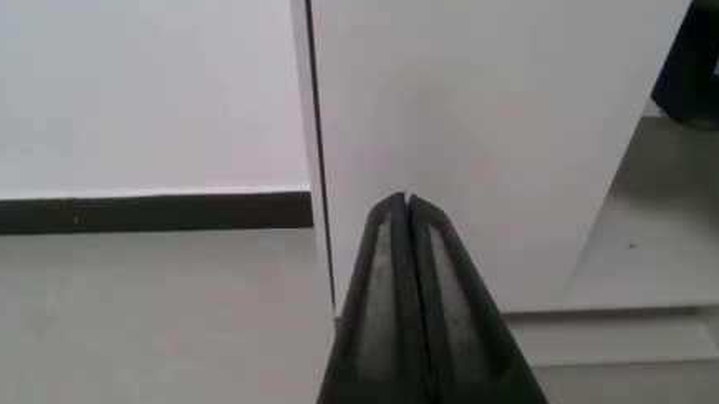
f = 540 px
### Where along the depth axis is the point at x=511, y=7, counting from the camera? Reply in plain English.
The point at x=511, y=7 sits 32.0cm from the camera.

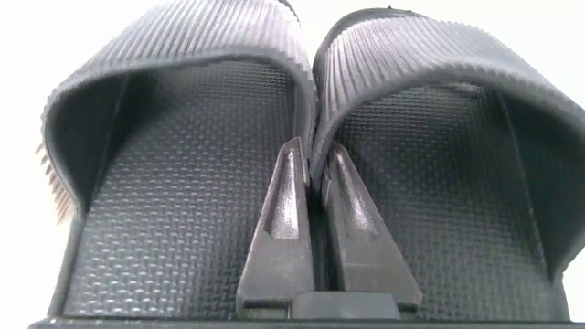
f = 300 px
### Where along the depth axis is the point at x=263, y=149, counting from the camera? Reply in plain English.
The point at x=263, y=149 sits 12.8cm from the camera.

